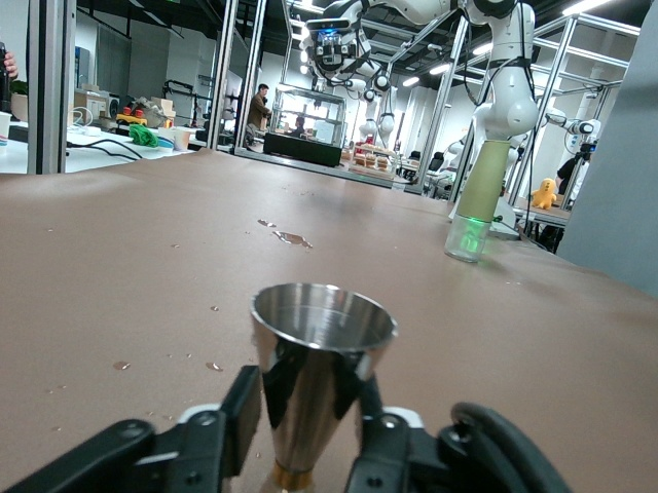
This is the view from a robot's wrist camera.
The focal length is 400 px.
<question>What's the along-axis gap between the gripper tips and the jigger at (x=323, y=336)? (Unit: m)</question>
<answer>0.005</answer>
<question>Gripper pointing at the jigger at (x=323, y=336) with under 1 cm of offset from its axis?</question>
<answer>Nope</answer>
